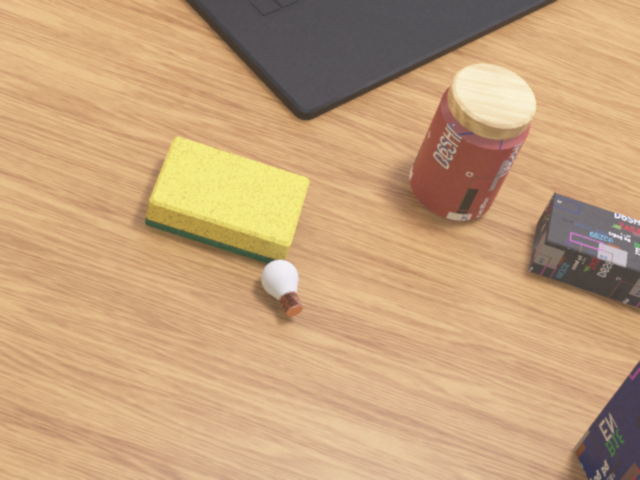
Question: I'd like to know which is nearer the camera: the bulb at (282,285) or the surface at (226,35). Reply in plain English.
Answer: Of the bulb at (282,285) and the surface at (226,35), the lower depth value goes to the bulb at (282,285).

Question: Depth of the surface at (152,309) from the viewer? Reply in plain English.
Answer: The depth of the surface at (152,309) is 874 mm.

Question: What depth would a depth sensor at the camera report for the jar at (472,141)? Reply in plain English.
Answer: The jar at (472,141) sits 910 mm from the camera.

Question: which one is more distant the surface at (365,6) or the sponge at (226,201)
Reply in plain English.
Answer: Comparing how far the surface at (365,6) and the sponge at (226,201) are from the camera, the farther is the surface at (365,6).

Question: the camera and the surface at (436,29) less than 2700 mm apart? (yes/no)
Answer: yes

Question: the depth at the surface at (299,5)? Reply in plain English.
Answer: The depth of the surface at (299,5) is 1058 mm.

Question: How far is the surface at (326,1) from me, looking through this camera? Reply in plain English.
Answer: From the lens, the surface at (326,1) is about 1068 mm away.

Question: Quick one: depth of the surface at (383,61)? Reply in plain English.
Answer: The surface at (383,61) is at a depth of 1041 mm.

